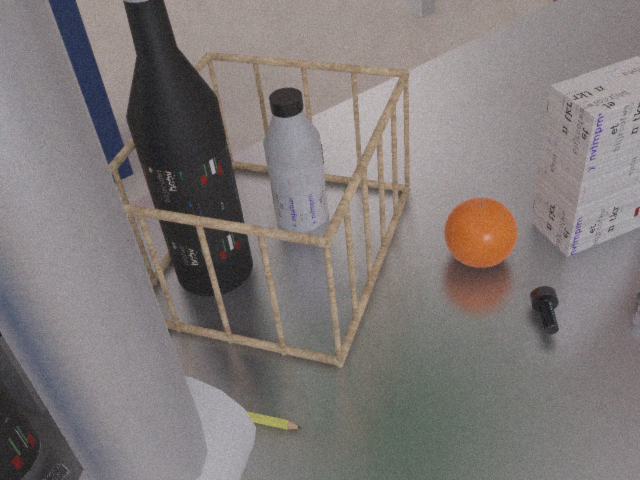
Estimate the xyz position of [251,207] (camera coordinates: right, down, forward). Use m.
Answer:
(-0.074, -0.035, 0.785)

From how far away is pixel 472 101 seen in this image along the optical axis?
0.896 metres

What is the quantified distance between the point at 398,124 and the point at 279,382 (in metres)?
0.391

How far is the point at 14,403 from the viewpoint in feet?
1.793

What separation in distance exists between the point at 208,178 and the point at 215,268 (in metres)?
0.100

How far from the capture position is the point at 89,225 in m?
0.250

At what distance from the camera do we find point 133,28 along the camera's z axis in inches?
21.05

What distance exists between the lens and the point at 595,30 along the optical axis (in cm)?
99.7

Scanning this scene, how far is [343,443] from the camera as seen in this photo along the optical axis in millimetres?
564

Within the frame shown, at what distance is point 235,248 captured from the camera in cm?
67.1

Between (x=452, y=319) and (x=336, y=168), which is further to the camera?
(x=336, y=168)

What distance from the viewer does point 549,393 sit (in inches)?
22.83

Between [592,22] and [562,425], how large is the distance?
66.7 cm

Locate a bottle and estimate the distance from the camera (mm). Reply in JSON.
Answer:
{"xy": [295, 165], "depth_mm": 670}

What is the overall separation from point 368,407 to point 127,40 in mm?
2718

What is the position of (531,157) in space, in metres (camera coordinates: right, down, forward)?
(0.234, -0.091, 0.804)

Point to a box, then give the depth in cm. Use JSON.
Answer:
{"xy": [590, 159], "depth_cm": 61.2}

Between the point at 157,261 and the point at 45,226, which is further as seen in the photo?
the point at 157,261

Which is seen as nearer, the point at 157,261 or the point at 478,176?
the point at 157,261
